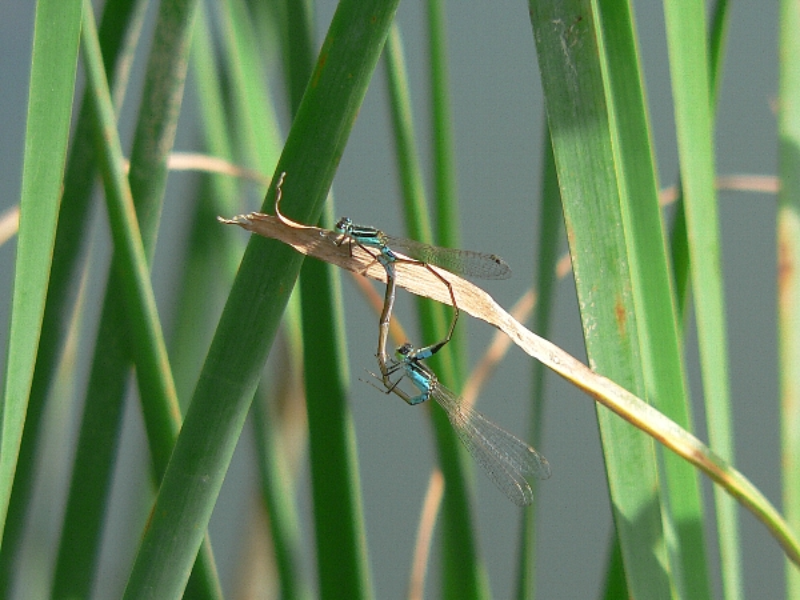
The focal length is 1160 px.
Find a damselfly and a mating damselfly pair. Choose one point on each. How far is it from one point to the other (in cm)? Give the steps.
Damselfly: at (423, 260), depth ≈ 13.6 cm
Mating damselfly pair: at (423, 378), depth ≈ 15.4 cm
Gap in the image plane ≈ 1.5 cm
Depth gap = 15.4 − 13.6 = 1.8 cm
Total distance = √(gap in the image plane² + depth gap²) = √(1.5² + 1.8²) = 2.3 cm
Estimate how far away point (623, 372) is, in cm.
10.0
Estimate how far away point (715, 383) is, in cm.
10.6
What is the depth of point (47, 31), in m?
0.10
